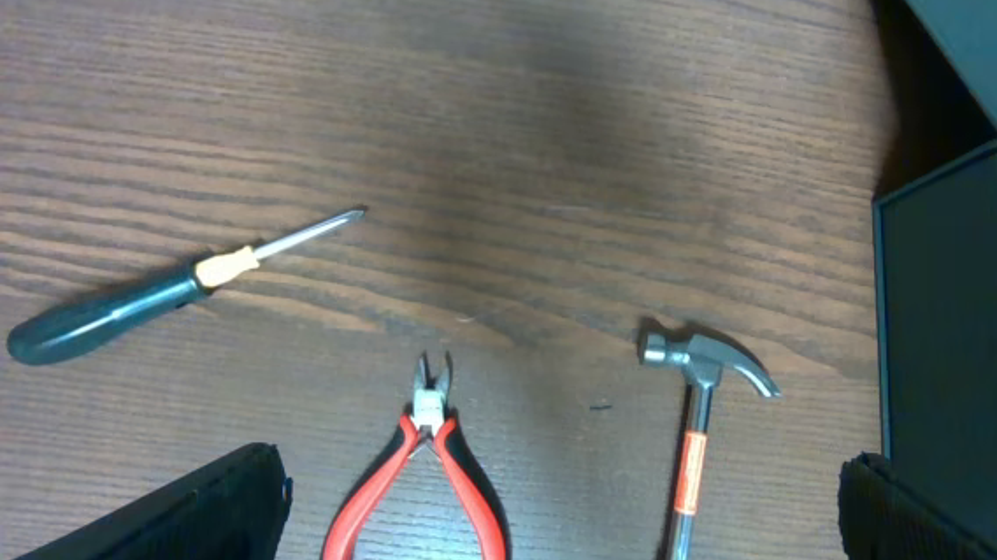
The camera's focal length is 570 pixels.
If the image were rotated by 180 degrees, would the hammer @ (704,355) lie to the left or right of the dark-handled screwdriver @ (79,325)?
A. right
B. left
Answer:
B
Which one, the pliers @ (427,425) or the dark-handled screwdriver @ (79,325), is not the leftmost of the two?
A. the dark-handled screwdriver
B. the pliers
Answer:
B
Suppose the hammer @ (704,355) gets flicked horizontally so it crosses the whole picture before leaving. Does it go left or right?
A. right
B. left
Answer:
B
